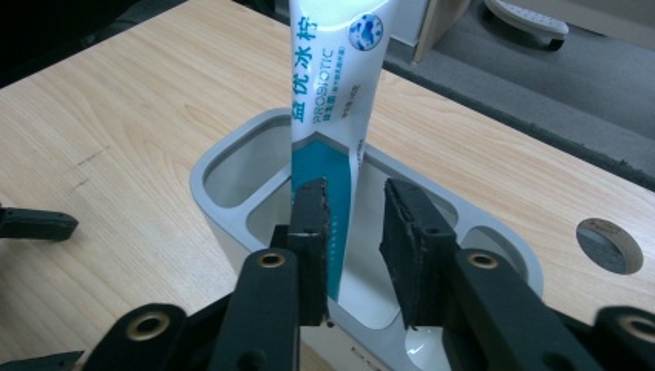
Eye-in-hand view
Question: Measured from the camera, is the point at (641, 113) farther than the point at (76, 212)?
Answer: Yes.

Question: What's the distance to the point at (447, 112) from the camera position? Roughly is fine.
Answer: It's roughly 14 in from the lens.

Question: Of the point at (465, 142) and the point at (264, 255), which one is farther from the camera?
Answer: It's the point at (465, 142).

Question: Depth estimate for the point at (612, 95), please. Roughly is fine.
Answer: It's roughly 52 in from the lens.

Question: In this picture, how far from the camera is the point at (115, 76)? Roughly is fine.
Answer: Estimated at 14 in.

